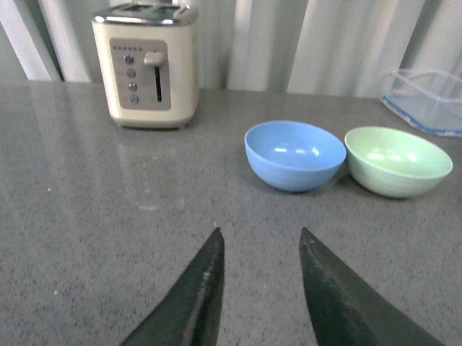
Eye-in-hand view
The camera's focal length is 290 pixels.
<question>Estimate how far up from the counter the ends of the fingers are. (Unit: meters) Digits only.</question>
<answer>0.155</answer>
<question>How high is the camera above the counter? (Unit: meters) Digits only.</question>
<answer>0.229</answer>
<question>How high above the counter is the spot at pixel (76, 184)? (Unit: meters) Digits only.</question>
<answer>0.000</answer>
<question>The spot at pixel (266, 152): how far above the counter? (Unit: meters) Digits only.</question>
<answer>0.020</answer>
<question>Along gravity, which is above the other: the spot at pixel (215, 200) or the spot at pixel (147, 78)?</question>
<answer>spot at pixel (147, 78)</answer>
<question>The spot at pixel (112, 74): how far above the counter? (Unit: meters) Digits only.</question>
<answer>0.100</answer>
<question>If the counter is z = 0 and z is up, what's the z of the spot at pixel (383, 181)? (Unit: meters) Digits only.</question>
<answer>0.038</answer>
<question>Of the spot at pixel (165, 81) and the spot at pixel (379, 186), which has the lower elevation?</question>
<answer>spot at pixel (379, 186)</answer>
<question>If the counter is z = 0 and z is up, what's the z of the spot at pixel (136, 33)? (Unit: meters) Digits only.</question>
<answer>0.161</answer>
